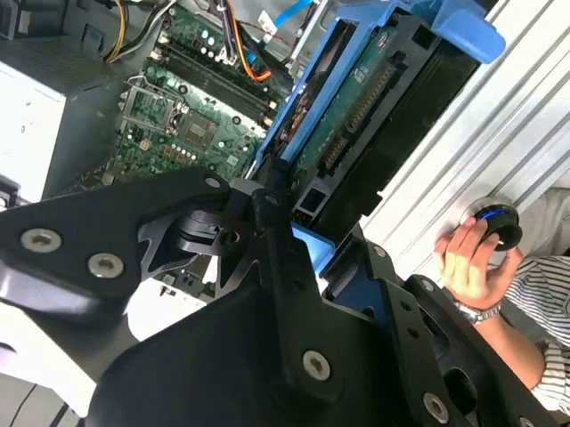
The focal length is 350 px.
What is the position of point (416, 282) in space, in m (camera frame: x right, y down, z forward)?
(0.046, 0.025, 0.122)

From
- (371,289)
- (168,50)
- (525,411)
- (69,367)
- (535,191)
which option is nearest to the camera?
(69,367)

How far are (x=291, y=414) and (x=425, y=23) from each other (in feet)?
0.359

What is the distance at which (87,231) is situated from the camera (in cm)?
7.5

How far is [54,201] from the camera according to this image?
0.077m

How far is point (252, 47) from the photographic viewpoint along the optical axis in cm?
35.7

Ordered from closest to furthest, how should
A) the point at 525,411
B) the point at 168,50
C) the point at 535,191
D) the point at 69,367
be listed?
the point at 69,367 → the point at 525,411 → the point at 168,50 → the point at 535,191

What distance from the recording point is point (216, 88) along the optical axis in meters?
0.424

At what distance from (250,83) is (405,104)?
0.336m

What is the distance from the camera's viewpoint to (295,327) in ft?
0.236

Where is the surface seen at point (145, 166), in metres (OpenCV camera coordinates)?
(-0.192, -0.061, 0.489)

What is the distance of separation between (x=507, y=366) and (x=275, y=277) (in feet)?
0.231

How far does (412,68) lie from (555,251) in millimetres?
839

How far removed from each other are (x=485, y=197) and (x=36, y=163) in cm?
54.6

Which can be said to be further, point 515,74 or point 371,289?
point 515,74

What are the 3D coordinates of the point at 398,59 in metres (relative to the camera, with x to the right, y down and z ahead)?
(0.036, -0.047, 0.109)

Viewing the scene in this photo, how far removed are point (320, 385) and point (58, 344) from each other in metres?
0.048

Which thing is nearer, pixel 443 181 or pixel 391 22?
pixel 391 22

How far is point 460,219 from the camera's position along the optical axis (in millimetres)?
511

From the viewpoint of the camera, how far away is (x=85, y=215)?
78mm

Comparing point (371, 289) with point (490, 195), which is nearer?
point (371, 289)

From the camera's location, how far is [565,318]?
28.58 inches

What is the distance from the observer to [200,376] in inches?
2.45
